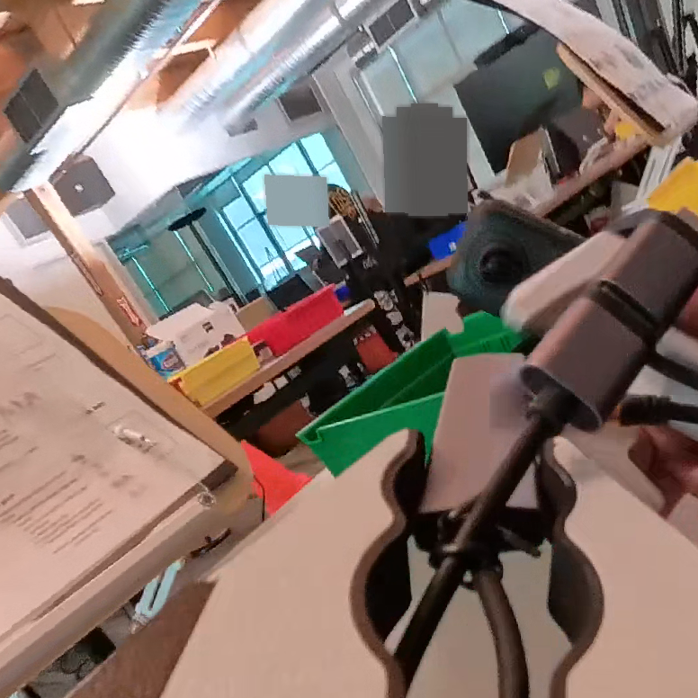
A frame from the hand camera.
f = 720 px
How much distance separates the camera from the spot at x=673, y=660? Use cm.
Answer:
It's about 7.3 centimeters away.
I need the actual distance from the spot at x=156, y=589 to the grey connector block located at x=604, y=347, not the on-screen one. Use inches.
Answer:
About 22.5 inches.
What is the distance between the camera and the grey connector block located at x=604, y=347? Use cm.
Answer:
Roughly 12.6 centimeters.
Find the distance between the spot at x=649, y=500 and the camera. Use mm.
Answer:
212 millimeters.
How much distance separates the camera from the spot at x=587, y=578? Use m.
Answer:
The depth is 0.089 meters.
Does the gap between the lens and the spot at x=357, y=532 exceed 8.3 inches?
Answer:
No
